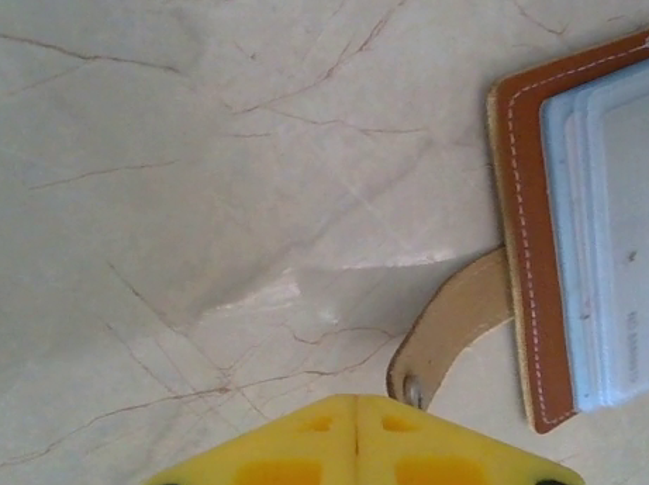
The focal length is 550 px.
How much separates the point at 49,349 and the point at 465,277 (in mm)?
90

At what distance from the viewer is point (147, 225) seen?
0.343ft

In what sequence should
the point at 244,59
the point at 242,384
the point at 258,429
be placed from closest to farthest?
the point at 258,429 → the point at 244,59 → the point at 242,384

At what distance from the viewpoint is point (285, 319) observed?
0.122 meters

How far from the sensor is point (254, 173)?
10.8 centimetres

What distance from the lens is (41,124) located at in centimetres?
9.3

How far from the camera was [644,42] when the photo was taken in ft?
0.399

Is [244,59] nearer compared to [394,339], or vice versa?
[244,59]

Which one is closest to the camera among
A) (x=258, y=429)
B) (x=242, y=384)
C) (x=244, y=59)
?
(x=258, y=429)

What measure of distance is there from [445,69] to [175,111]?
0.056m

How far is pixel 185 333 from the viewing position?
115mm

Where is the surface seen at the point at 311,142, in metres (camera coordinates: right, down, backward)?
(-0.002, -0.020, -0.110)

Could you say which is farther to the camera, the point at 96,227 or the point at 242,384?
the point at 242,384

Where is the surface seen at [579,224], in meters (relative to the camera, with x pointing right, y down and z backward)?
(0.060, -0.004, -0.127)

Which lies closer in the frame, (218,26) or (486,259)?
(218,26)

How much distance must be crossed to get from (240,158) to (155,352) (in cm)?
4.3

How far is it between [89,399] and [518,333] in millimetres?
102

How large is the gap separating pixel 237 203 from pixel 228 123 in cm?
1.6

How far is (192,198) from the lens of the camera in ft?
0.347

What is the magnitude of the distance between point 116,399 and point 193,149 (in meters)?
0.054

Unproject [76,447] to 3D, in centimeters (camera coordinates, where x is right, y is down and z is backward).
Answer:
(-5.0, 4.2, -11.6)

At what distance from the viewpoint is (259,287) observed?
11.7 centimetres

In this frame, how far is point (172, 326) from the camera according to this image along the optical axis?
11.4 cm
